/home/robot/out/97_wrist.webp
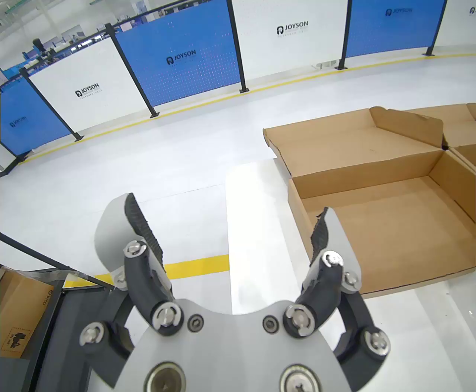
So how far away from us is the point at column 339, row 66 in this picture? About 2.48 m
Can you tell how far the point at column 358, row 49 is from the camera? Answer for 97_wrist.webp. About 2.32 m
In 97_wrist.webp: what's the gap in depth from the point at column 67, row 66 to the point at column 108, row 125 About 0.69 m
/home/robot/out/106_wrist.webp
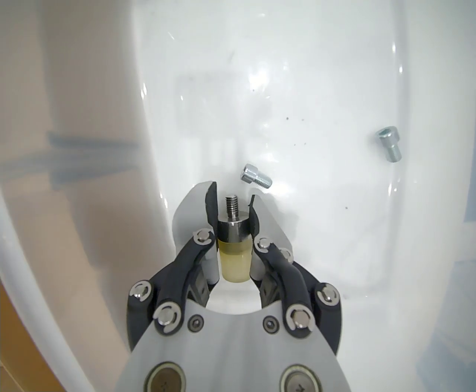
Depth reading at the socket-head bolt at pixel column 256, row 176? About 0.13 m
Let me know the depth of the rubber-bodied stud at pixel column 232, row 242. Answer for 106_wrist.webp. About 0.12 m
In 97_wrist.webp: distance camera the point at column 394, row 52 About 2.36 m
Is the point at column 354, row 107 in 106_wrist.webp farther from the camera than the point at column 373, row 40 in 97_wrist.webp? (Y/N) N
